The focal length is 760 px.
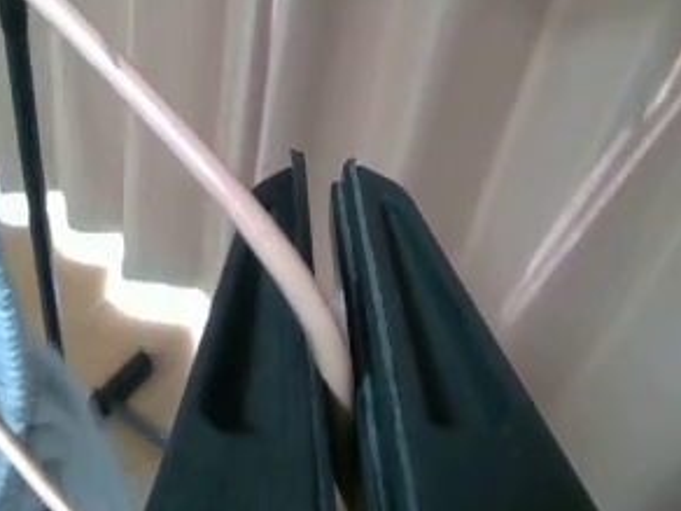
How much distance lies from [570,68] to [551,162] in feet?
0.351

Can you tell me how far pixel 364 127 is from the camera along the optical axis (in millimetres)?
854

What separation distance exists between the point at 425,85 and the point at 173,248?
0.532m

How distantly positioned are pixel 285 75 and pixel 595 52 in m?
0.322

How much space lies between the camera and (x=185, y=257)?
114.3cm

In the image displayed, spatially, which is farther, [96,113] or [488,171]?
[96,113]

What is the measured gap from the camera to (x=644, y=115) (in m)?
0.701

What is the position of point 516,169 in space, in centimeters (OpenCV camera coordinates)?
(18.0, -9.0, 79.9)

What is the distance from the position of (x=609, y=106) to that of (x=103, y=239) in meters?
0.843

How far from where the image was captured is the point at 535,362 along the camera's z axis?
37.76 inches

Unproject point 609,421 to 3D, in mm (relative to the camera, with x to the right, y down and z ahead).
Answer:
(328, 202, 969)

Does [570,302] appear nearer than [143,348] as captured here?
Yes

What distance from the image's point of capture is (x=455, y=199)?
33.38 inches

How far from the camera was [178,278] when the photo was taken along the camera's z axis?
46.89 inches

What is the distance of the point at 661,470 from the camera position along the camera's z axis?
0.978 m

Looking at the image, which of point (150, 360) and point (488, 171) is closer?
point (488, 171)

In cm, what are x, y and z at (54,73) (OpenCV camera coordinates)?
(-40.4, -25.8, 103.0)

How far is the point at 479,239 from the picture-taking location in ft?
2.902

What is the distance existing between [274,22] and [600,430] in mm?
639

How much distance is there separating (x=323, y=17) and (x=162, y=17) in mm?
222

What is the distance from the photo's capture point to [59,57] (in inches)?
39.85
